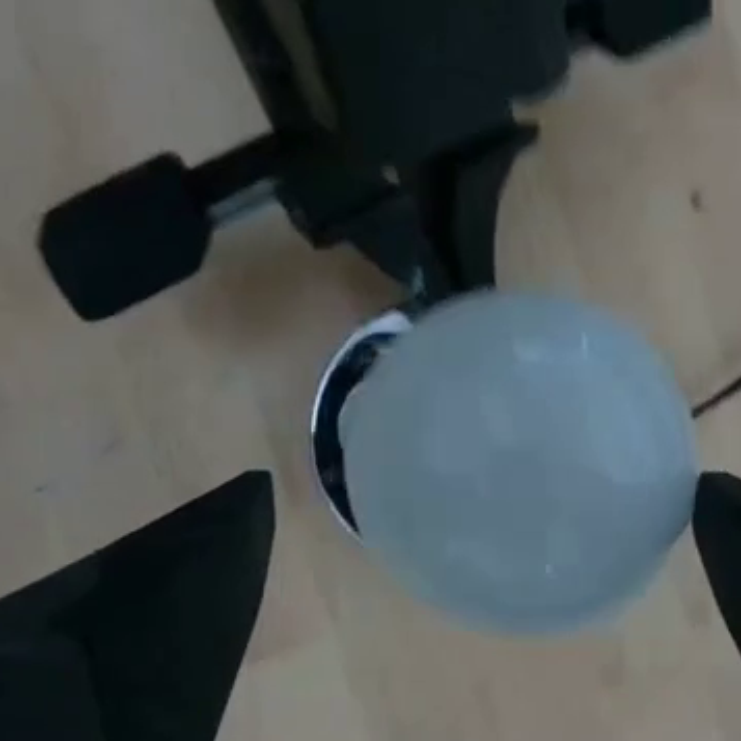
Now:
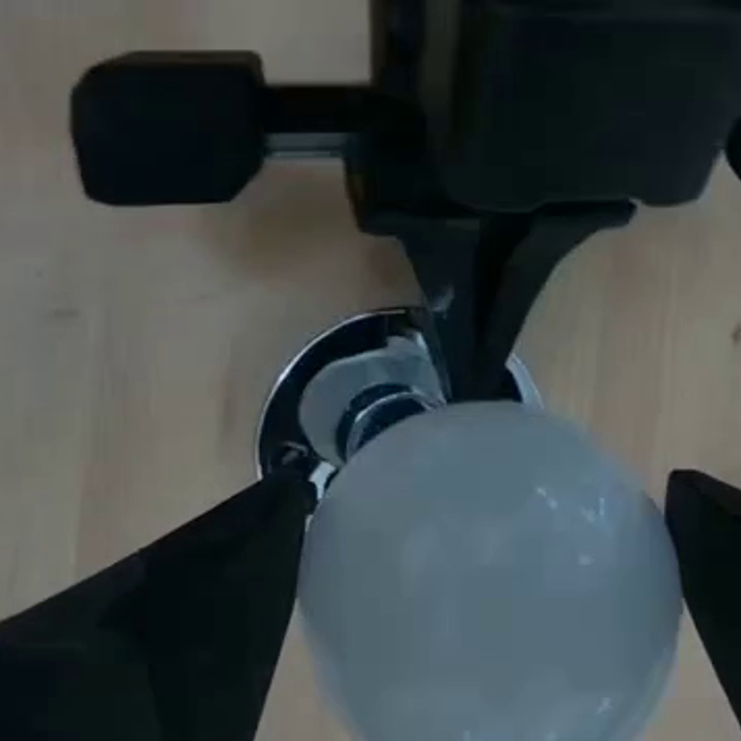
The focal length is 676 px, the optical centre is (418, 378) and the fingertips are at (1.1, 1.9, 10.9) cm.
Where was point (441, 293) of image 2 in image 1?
[413, 275]
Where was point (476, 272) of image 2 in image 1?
[430, 239]
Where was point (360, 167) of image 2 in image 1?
[295, 201]
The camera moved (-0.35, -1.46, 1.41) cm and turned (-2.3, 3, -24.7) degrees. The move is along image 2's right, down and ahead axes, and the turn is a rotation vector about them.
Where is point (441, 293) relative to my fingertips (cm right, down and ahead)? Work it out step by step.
Match in image 1: (413, 275)
Lens distortion: small
With the camera's turn undone = (413, 275) rotated by (2.3, -3, 24.7) degrees = (428, 248)
Shift in y = 248 - 293 = -45 px
Pixels from centre = 248 - 378 = -130 px
Depth = (focal length × move down - pixels from centre × move ahead) / shift = (676 × (-1.46) - (-130) × 1.41) / (-45) = (-986.96 - (-183.3)) / (-45) = -803.66 / (-45) = 17.9 cm
Right of the camera = (x - centre x) × depth / focal length = (441 - 418) × 17.9 / 676 = 0.6 cm
Down from the camera = (y - centre y) × depth / focal length = (293 - 378) × 17.9 / 676 = -2.3 cm
Offset = (right, down, depth) - fingertips = (0.6, -2.3, 17.9) - (1.1, 1.9, 10.9) = (-0.5, -4.2, 7.0) cm
Would closing now pinch that exact spot? no
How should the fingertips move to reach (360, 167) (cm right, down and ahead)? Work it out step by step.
Match in image 1: (295, 201)
Lens distortion: small
With the camera's turn undone = (295, 201) rotated by (2.3, -3, 24.7) degrees = (351, 127)
Shift in y = 127 - 167 = -40 px
Pixels from centre = 127 - 378 = -251 px
Depth = (focal length × move down - pixels from centre × move ahead) / shift = (676 × (-1.46) - (-251) × 1.41) / (-40) = (-986.96 - (-353.91)) / (-40) = -633.05 / (-40) = 15.8 cm
Right of the camera = (x - centre x) × depth / focal length = (360 - 418) × 15.8 / 676 = -1.4 cm
Down from the camera = (y - centre y) × depth / focal length = (167 - 378) × 15.8 / 676 = -4.9 cm
Offset = (right, down, depth) - fingertips = (-1.4, -4.9, 15.8) - (1.1, 1.9, 10.9) = (-2.5, -6.8, 4.9) cm
Would closing now pinch that exact spot? no
